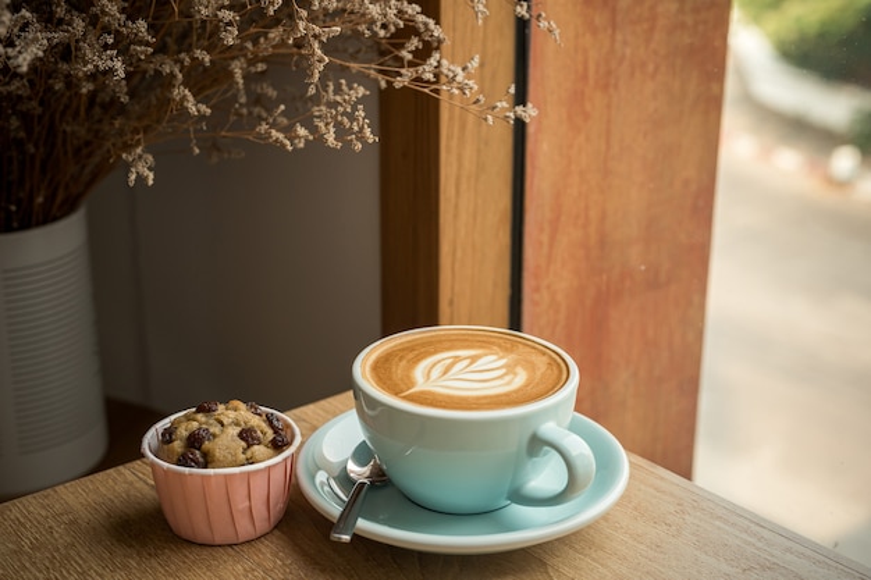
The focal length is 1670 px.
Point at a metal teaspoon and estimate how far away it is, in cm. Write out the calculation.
Location: (356, 494)
Edges: (338, 540), (373, 455)
Span in the image = √((373 − 338)² + (540 − 455)²) = 92 px
Physical span ≈ 4.4 cm
Depth = focal length × physical span / span in the image = 1670 × 4.4 / 92 = 79.9 cm
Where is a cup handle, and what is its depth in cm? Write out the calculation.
Location: (571, 459)
Edges: (550, 504), (571, 431)
Span in the image = √((571 − 550)² + (504 − 431)²) = 76 px
Physical span ≈ 3.4 cm
Depth = focal length × physical span / span in the image = 1670 × 3.4 / 76 = 74.7 cm
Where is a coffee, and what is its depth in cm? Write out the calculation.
Location: (464, 369)
Edges: (361, 366), (566, 372)
Span in the image = √((566 − 361)² + (372 − 366)²) = 205 px
Physical span ≈ 9.9 cm
Depth = focal length × physical span / span in the image = 1670 × 9.9 / 205 = 80.6 cm
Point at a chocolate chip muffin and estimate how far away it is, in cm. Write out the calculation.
Location: (223, 436)
Edges: (160, 441), (285, 430)
Span in the image = √((285 − 160)² + (441 − 430)²) = 125 px
Physical span ≈ 5.9 cm
Depth = focal length × physical span / span in the image = 1670 × 5.9 / 125 = 78.8 cm
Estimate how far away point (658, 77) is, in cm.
107.6
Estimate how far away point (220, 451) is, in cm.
77.6
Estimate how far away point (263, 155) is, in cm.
114.7
